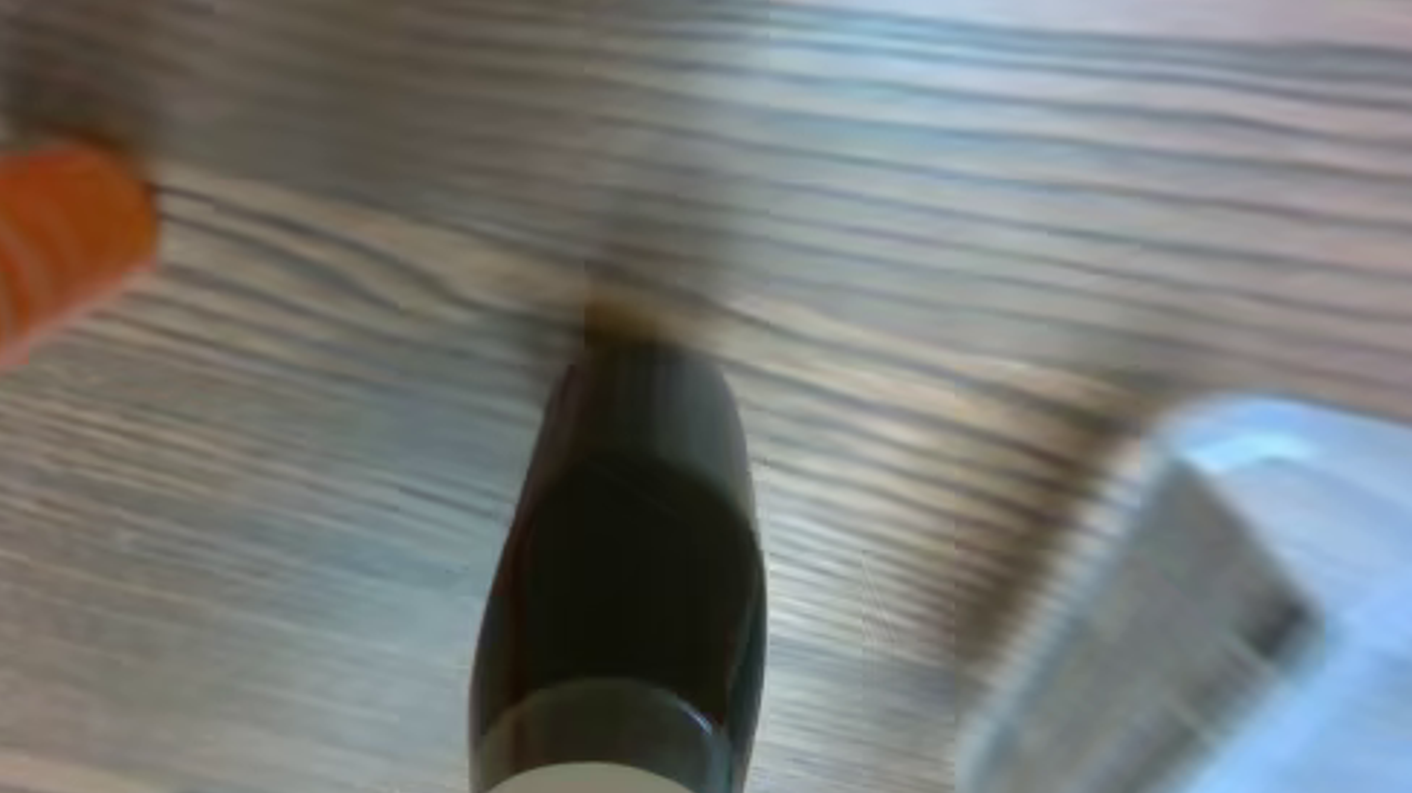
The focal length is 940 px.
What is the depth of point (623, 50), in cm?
15.1
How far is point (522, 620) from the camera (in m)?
0.109
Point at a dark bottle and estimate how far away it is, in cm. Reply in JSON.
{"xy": [620, 655], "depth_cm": 10.1}
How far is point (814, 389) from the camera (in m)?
0.179
